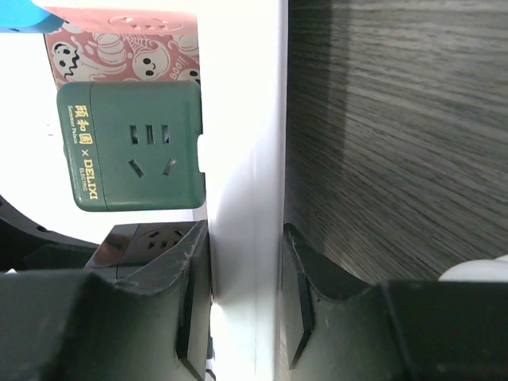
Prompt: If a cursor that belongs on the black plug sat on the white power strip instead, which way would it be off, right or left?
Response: right

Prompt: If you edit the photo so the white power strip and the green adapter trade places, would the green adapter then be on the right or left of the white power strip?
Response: right

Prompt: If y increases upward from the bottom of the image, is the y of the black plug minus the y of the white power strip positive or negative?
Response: negative

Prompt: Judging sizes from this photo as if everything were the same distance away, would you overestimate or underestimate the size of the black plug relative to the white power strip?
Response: underestimate

